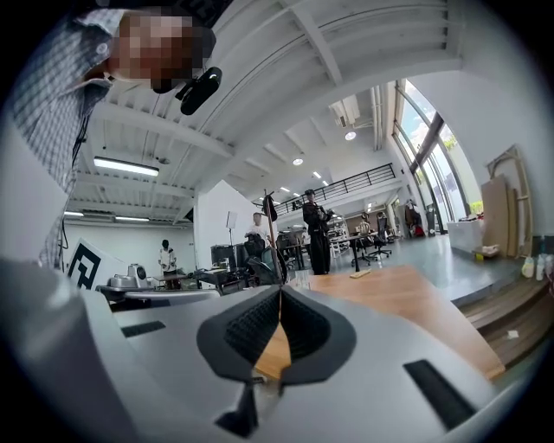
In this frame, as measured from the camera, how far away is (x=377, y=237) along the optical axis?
270.2 cm

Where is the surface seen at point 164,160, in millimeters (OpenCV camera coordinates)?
(-1734, -921, 1461)

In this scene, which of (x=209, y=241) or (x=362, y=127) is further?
(x=362, y=127)

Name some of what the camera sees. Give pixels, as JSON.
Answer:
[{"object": "table", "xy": [398, 298]}]

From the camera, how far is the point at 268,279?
3.660ft

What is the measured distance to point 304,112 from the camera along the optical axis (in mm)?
1378

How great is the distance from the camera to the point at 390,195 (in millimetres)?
4611

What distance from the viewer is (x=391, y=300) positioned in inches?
16.14

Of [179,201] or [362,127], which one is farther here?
[362,127]

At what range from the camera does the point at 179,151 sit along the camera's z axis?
1.795m

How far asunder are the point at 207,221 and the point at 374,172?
6.591 metres

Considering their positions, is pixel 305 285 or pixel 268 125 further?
pixel 268 125

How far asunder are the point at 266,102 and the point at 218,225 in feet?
9.947

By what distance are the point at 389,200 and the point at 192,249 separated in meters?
8.226

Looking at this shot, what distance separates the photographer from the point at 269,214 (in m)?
1.358

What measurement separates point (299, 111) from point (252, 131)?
78.1 cm

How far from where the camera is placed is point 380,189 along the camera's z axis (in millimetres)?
4712

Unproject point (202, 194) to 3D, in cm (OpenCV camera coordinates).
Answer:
(-201.8, -72.1, 305.0)
